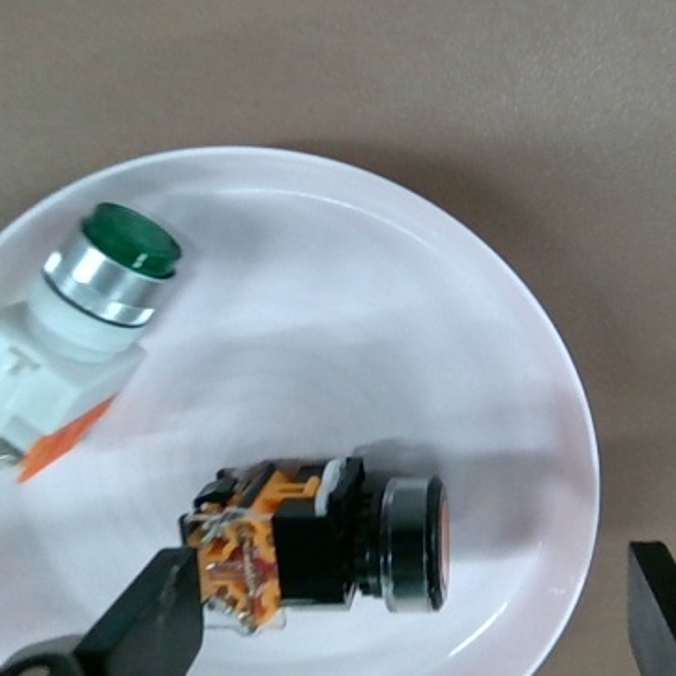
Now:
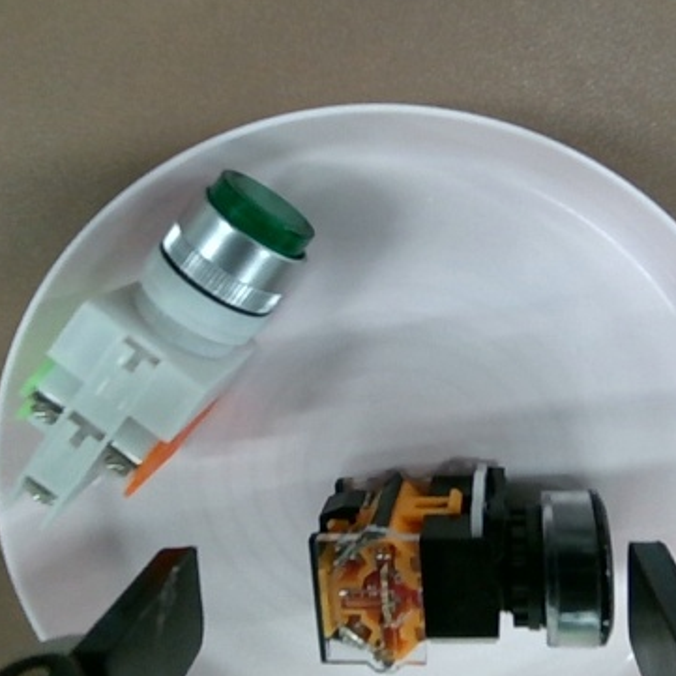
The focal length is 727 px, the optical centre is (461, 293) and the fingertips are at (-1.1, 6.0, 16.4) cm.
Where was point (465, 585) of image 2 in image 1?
[313, 558]
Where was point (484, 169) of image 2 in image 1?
[336, 200]
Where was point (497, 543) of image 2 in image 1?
[338, 522]
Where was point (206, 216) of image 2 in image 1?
[80, 244]
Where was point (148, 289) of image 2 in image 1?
[34, 306]
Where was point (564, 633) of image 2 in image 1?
[399, 599]
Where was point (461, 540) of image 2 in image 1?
[306, 518]
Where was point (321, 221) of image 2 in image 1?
[195, 244]
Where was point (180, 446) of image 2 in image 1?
[78, 440]
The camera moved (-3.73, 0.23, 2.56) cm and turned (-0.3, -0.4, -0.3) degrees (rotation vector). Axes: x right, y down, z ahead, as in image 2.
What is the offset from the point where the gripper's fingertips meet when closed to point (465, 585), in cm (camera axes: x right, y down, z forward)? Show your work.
In image 1: (313, 558)
Lens distortion: small
With the camera's turn undone = (313, 558) rotated by (0.3, 0.4, 0.3) degrees = (317, 553)
Parallax in x = 317 - 465 = -148 px
Pixels from centre = 317 - 461 = -144 px
Depth = (focal length * move right - pixels from centre * move ahead) / parallax = (727 * (-3.73) - (-144) * 2.56) / (-148) = (-2711.71 - (-368.64)) / (-148) = -2343.07 / (-148) = 15.8 cm
Right of the camera = (x - centre x) * depth / focal length = (465 - 461) * 15.8 / 727 = 0.1 cm
Down from the camera = (y - centre y) * depth / focal length = (585 - 293) * 15.8 / 727 = 6.3 cm
Offset = (right, down, depth) - fingertips = (0.1, 6.3, 15.8) - (-1.1, 6.0, 16.4) = (1.2, 0.3, -0.6) cm
If I closed now, would that point be between the fingertips? yes
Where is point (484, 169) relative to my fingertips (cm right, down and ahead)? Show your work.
In image 1: (336, 200)
Lens distortion: small
With the camera's turn undone = (336, 200) rotated by (0.3, 0.4, 0.3) degrees = (342, 196)
Parallax in x = 342 - 484 = -142 px
Pixels from centre = 342 - 461 = -119 px
Depth = (focal length * move right - pixels from centre * move ahead) / parallax = (727 * (-3.73) - (-119) * 2.56) / (-142) = (-2711.71 - (-304.64)) / (-142) = -2407.07 / (-142) = 17.0 cm
Right of the camera = (x - centre x) * depth / focal length = (484 - 461) * 17.0 / 727 = 0.5 cm
Down from the camera = (y - centre y) * depth / focal length = (169 - 293) * 17.0 / 727 = -2.9 cm
Offset = (right, down, depth) - fingertips = (0.5, -2.9, 17.0) - (-1.1, 6.0, 16.4) = (1.6, -8.9, 0.6) cm
If I closed now, would that point be between the fingertips? no
